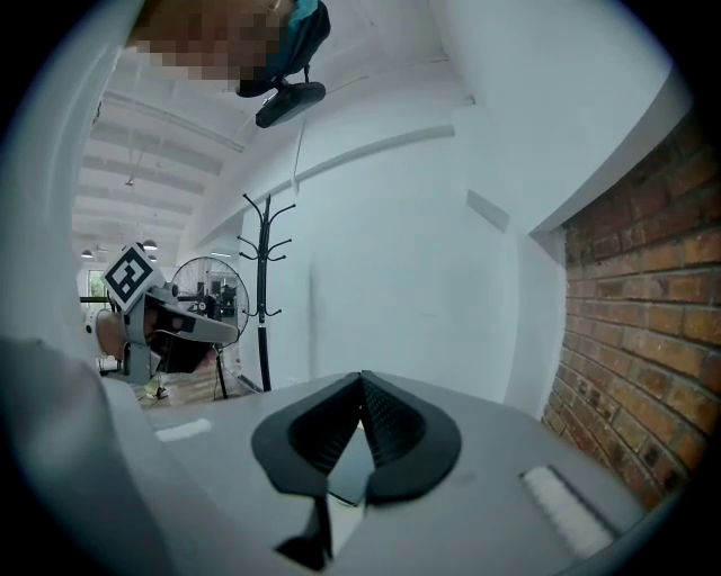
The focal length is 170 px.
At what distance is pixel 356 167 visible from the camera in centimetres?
105.8

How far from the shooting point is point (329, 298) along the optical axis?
1.117 metres

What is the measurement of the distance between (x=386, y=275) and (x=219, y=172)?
4.329 m

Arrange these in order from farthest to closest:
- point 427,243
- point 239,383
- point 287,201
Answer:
point 239,383 → point 287,201 → point 427,243

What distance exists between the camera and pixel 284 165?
140.2 centimetres

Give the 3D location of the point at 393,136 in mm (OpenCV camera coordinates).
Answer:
(222, -949, 869)

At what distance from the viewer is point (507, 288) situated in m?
0.622

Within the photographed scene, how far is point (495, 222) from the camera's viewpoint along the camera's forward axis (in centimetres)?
64.7

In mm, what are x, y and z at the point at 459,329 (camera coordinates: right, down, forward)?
(479, 209, 734)

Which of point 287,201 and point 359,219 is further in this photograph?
point 287,201

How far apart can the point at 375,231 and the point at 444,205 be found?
0.408m

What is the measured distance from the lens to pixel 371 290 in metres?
0.977

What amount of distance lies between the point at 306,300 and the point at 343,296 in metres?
0.320

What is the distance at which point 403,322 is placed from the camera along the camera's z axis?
34.40 inches

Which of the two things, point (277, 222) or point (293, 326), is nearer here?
point (293, 326)

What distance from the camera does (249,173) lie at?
1.803 m

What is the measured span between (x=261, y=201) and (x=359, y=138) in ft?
4.076

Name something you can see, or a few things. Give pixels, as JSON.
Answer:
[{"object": "brick wall", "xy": [642, 314]}, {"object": "fan", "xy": [208, 297]}]
